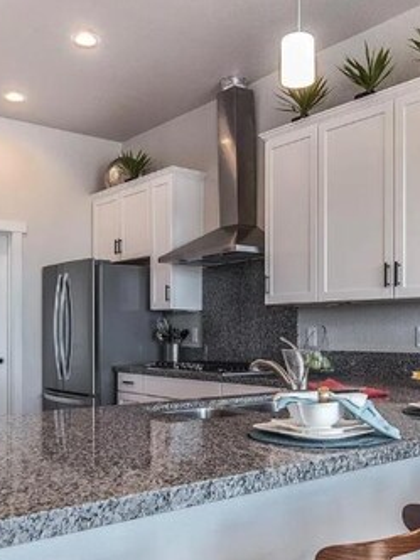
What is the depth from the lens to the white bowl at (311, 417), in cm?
141.1
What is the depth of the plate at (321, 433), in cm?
143.8
